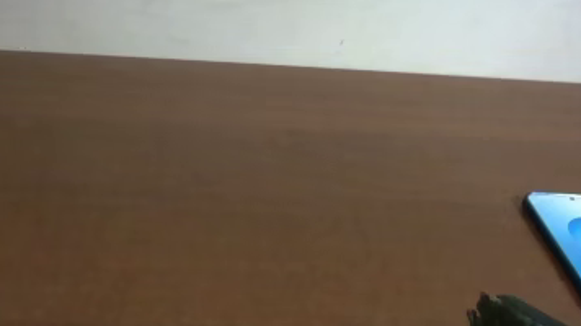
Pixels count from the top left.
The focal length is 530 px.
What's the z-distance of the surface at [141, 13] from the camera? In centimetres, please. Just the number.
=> 57.8
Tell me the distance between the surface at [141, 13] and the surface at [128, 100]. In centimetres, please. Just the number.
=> 12.2
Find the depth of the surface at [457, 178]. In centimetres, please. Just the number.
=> 46.1
